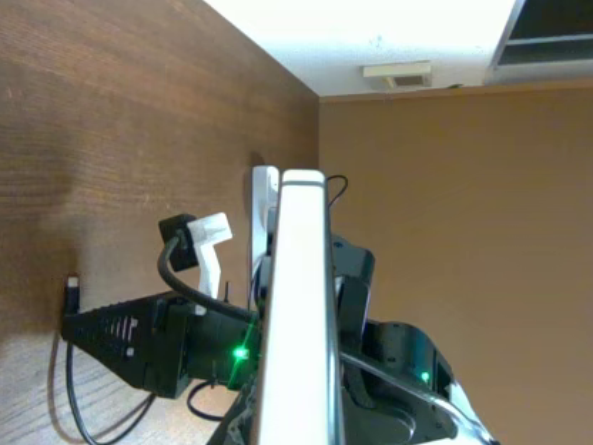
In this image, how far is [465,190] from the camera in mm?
985

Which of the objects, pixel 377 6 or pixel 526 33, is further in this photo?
pixel 526 33

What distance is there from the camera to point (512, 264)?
954mm

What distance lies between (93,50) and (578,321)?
0.969 m

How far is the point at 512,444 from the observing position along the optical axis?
3.151 ft

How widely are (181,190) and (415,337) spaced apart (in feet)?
1.020

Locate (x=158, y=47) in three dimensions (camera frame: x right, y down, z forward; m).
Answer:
(-0.142, -0.180, 0.482)

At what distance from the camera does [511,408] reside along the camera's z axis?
96.3cm

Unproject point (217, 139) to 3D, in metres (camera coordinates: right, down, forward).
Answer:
(-0.103, -0.109, 0.610)

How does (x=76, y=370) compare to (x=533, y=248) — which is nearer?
(x=76, y=370)

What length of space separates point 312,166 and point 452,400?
759 mm

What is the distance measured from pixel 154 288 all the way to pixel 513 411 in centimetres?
84.3

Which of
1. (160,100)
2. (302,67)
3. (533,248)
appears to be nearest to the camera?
(160,100)

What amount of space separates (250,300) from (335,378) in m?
0.656

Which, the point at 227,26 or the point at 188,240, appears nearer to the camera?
the point at 188,240

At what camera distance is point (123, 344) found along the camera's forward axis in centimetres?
33.4

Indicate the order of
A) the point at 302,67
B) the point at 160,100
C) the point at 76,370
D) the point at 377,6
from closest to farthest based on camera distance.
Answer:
1. the point at 76,370
2. the point at 160,100
3. the point at 377,6
4. the point at 302,67

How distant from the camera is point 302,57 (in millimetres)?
800

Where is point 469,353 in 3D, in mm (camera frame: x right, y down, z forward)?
(375, 283, 988)

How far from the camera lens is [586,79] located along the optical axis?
0.906m

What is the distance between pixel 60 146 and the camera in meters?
0.361

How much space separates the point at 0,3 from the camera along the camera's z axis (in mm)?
311

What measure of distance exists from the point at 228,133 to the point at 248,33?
16.2cm
